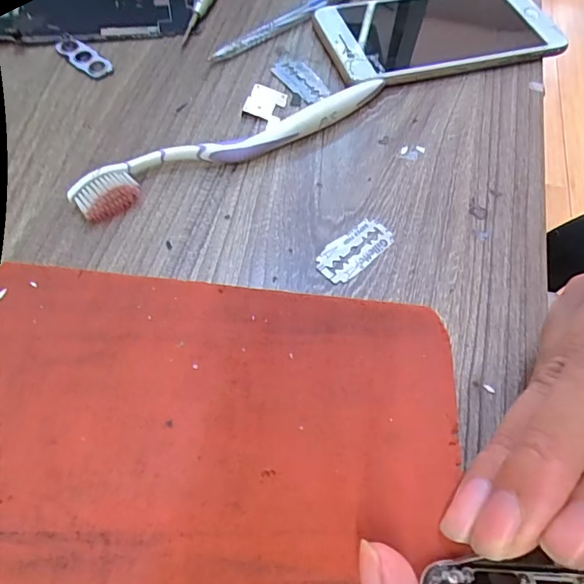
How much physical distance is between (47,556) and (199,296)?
8.6 centimetres

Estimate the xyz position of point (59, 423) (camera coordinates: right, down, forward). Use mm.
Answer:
(-69, 39, 144)

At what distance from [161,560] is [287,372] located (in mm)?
63

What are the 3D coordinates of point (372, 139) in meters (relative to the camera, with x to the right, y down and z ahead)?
(0.045, -0.084, 0.269)

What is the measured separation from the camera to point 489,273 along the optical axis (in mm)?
230

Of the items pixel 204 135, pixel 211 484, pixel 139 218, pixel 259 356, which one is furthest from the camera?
pixel 204 135

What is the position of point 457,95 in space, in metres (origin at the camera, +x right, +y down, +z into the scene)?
(0.100, -0.119, 0.293)

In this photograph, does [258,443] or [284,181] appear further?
[284,181]

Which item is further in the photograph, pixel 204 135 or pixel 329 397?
pixel 204 135

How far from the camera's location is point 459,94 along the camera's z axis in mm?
294

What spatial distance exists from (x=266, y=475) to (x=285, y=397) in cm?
2.4

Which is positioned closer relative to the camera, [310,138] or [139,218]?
[139,218]

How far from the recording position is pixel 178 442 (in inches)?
5.65

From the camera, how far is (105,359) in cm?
15.5

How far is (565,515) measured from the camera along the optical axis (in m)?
0.12

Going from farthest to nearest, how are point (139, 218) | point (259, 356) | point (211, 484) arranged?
1. point (139, 218)
2. point (259, 356)
3. point (211, 484)

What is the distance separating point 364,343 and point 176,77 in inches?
8.42

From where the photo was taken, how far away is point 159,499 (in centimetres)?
13.5

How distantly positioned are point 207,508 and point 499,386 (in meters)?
0.13

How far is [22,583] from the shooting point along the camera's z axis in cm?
12.3

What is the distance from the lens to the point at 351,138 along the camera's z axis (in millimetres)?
268

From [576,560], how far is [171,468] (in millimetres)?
105

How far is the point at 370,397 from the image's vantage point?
155mm
